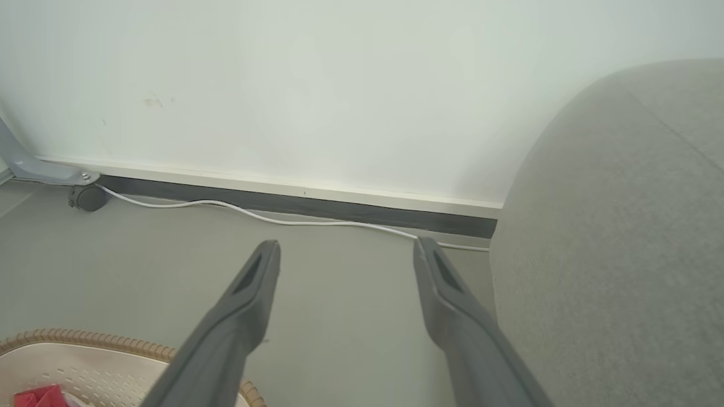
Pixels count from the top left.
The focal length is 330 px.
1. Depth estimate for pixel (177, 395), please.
Relative to the camera, pixel (177, 395) sits at a depth of 5.6 centimetres.
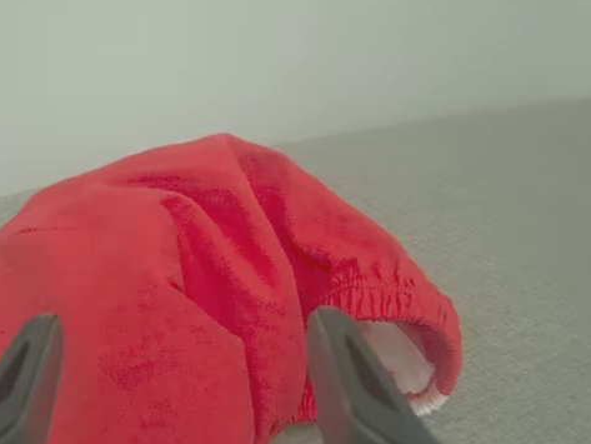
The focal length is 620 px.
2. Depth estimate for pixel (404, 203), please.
Relative to the camera, pixel (404, 203) sits at a depth of 34.7 centimetres.
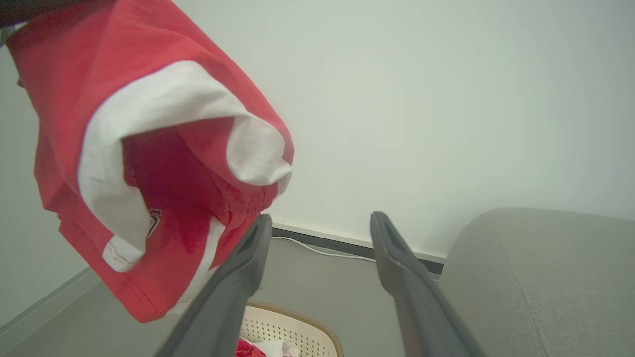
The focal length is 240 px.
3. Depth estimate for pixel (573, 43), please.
Relative to the camera, pixel (573, 43) sits at a depth of 41.8 centimetres.
